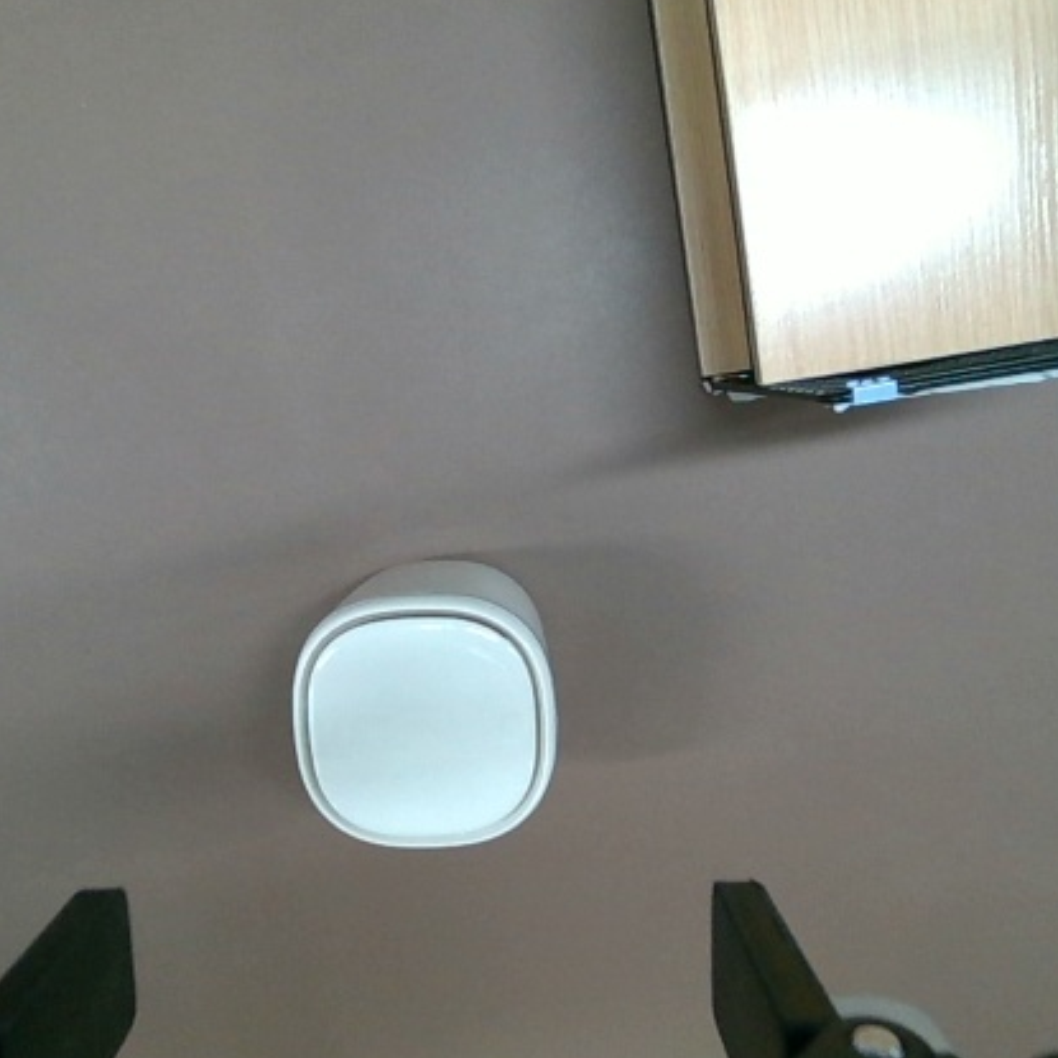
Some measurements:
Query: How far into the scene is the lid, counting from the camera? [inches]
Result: Around 19.4 inches.
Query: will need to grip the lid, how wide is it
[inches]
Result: I'd estimate 5.1 inches.
